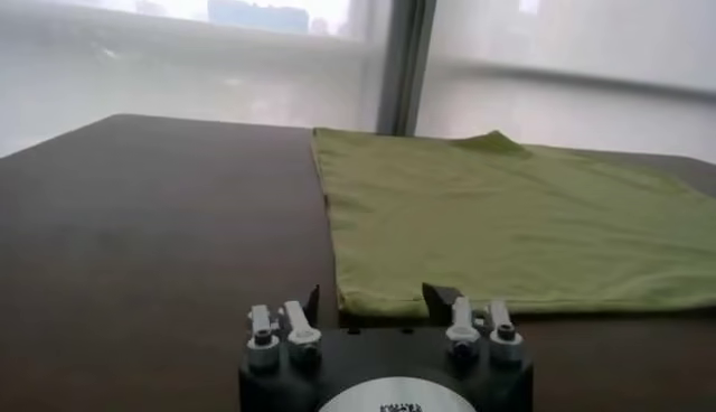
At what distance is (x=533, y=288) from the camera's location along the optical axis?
0.944 ft

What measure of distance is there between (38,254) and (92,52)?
671mm

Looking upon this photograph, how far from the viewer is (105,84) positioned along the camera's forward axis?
2.477 ft

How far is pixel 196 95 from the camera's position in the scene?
793mm

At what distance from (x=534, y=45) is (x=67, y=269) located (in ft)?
3.213

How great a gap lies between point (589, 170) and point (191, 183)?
0.593 m

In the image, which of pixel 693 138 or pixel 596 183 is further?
pixel 693 138

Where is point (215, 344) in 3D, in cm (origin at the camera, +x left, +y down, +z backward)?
(7.8, 7.3, -19.7)

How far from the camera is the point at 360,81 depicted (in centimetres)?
83.7

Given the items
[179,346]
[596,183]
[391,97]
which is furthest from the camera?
[391,97]

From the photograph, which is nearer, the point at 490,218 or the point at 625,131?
the point at 490,218

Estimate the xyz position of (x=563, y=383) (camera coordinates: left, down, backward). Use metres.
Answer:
(-0.109, 0.094, -0.195)

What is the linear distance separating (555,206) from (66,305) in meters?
0.466

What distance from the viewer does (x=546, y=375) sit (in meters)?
0.199

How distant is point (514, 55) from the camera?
878 mm

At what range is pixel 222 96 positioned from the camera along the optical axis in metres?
0.803

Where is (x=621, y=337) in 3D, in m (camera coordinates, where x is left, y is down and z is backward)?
(-0.170, 0.084, -0.237)

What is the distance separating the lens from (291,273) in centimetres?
26.5

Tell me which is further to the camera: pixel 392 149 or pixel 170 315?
pixel 392 149

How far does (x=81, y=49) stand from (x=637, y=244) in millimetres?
970

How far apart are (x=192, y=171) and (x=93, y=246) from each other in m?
0.174

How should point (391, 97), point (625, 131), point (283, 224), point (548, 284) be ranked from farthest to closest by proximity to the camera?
point (625, 131), point (391, 97), point (283, 224), point (548, 284)

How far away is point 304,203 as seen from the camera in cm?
38.1
